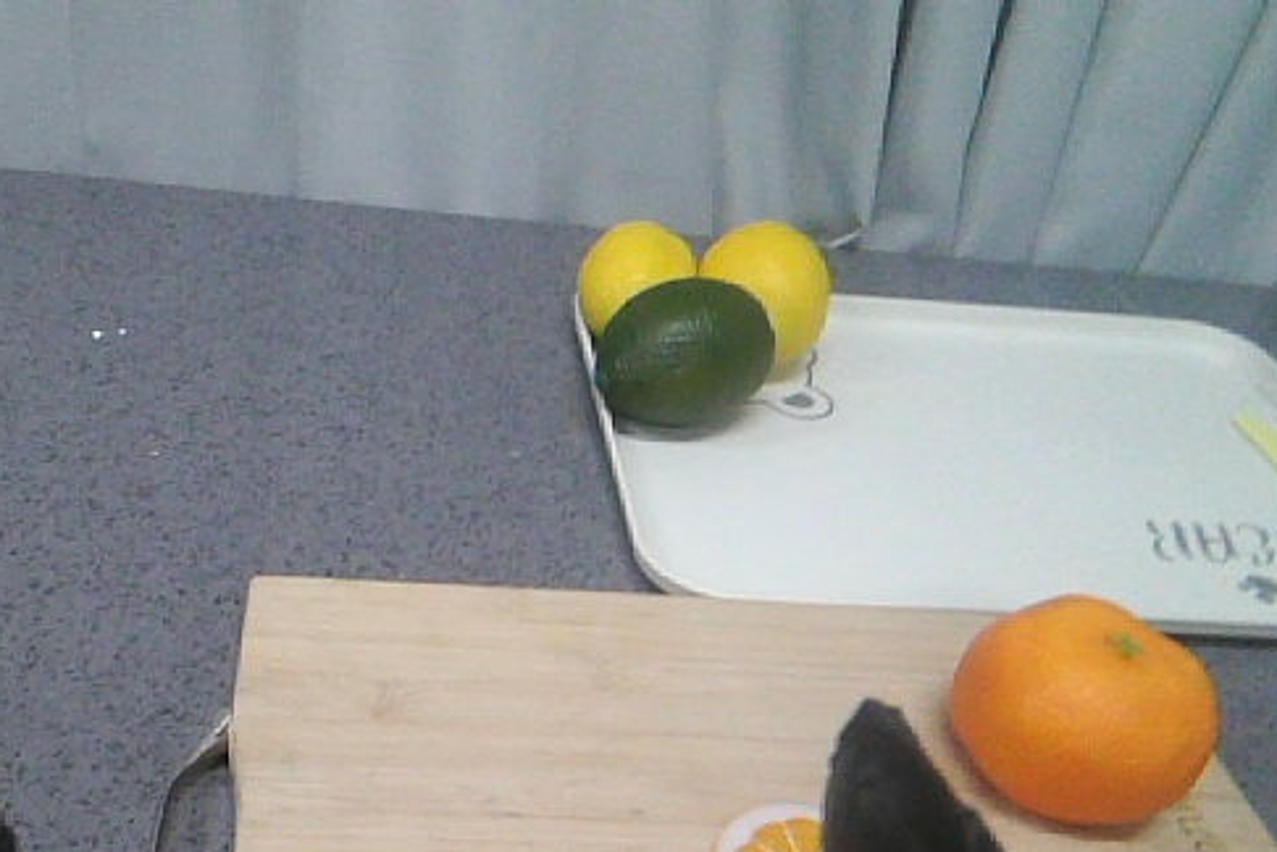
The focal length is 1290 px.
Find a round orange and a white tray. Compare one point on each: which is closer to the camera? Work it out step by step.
Round orange: at (1089, 716), depth ≈ 38.5 cm
White tray: at (960, 458), depth ≈ 59.8 cm
Comparison: 38.5 < 59.8
Closer to the camera: round orange
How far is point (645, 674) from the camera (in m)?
0.441
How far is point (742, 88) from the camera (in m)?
0.728
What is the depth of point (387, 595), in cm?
45.8
